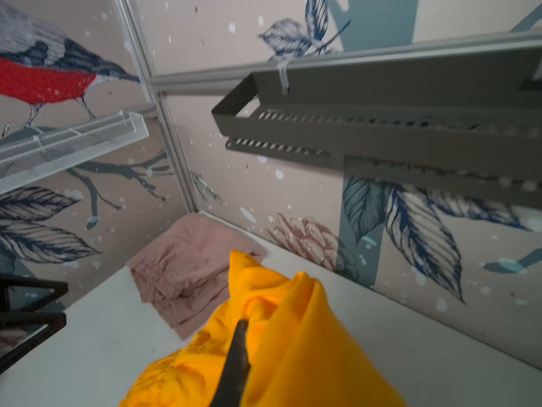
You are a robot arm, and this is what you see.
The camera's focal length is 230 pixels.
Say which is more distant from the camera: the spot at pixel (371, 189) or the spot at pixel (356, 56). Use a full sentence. Of the spot at pixel (371, 189) and the spot at pixel (356, 56), the more remote from the camera is the spot at pixel (371, 189).
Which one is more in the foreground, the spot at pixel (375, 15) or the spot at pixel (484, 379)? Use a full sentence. Of the spot at pixel (375, 15) and the spot at pixel (484, 379), the lower depth value goes to the spot at pixel (375, 15).
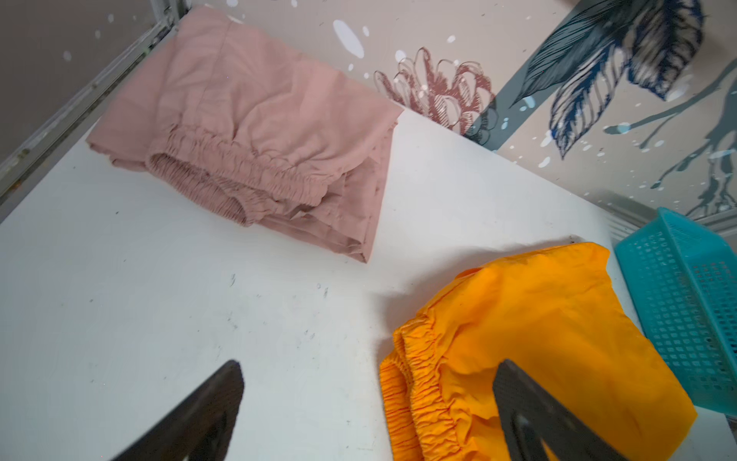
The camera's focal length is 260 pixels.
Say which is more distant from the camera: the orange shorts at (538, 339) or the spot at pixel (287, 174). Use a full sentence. Of the orange shorts at (538, 339) and the spot at pixel (287, 174), the more remote from the camera is the orange shorts at (538, 339).
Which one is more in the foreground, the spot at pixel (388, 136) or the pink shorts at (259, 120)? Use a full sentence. Of the spot at pixel (388, 136) and the pink shorts at (259, 120), the lower depth value goes to the pink shorts at (259, 120).
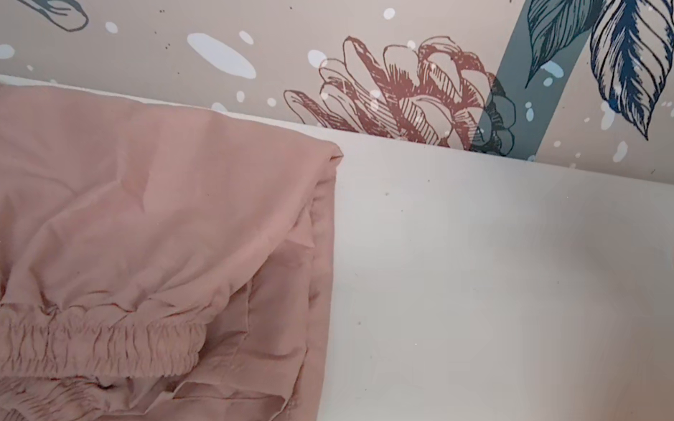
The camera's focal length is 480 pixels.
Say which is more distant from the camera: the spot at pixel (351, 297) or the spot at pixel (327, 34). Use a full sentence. Of the spot at pixel (351, 297) and the spot at pixel (327, 34), the more remote from the camera is the spot at pixel (327, 34).
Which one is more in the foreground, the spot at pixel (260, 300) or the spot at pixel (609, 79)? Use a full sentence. Of the spot at pixel (260, 300) and the spot at pixel (609, 79), the lower depth value goes to the spot at pixel (260, 300).
